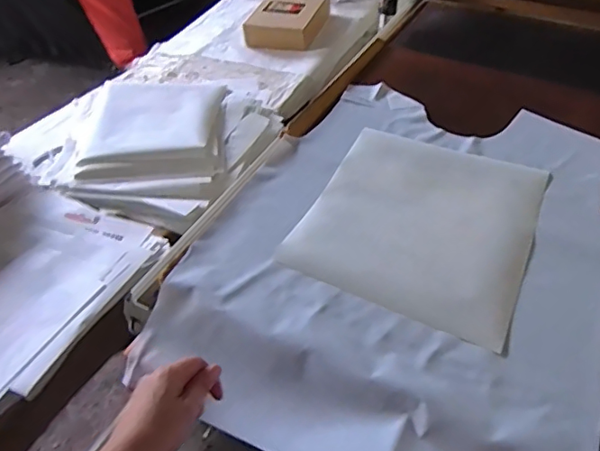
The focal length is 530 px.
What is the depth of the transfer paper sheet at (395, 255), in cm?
78.8
